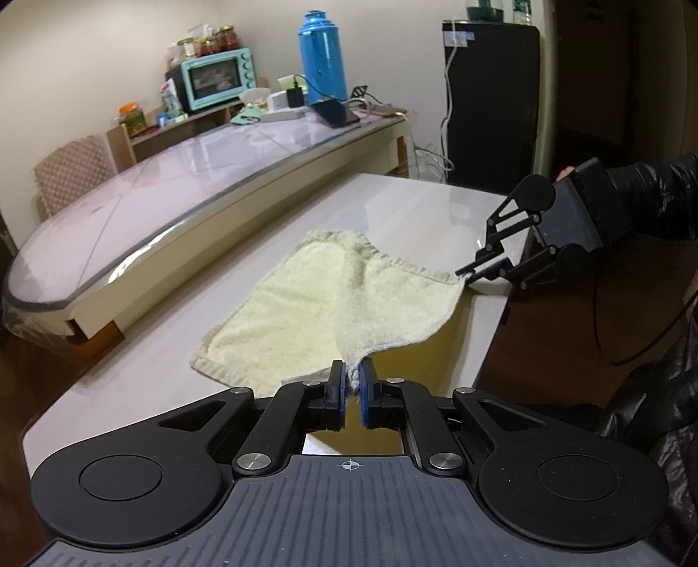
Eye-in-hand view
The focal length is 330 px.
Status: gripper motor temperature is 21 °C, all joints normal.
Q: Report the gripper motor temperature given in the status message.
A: The gripper motor temperature is 21 °C.
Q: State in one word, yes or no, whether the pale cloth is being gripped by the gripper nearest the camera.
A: Yes
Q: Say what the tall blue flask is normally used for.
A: It is normally used for keeping drinks or water hot.
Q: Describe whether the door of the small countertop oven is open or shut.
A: The oven door is shut.
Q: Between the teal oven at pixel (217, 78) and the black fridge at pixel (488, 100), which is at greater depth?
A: Measured from the camera, the farther of the teal oven at pixel (217, 78) and the black fridge at pixel (488, 100) is the teal oven.
